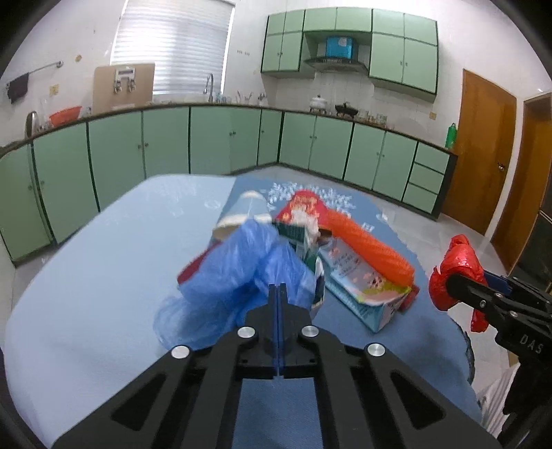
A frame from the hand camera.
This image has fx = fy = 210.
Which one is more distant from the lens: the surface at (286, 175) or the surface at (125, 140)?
The surface at (286, 175).
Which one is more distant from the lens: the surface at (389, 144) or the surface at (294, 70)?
The surface at (294, 70).
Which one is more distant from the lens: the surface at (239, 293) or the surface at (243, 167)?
The surface at (243, 167).
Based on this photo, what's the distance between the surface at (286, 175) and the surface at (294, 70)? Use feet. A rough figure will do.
5 ft.
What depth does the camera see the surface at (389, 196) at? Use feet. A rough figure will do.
7 ft.
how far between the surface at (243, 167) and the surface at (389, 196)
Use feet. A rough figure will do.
5 ft.
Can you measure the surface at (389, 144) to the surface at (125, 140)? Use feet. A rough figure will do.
8 ft.
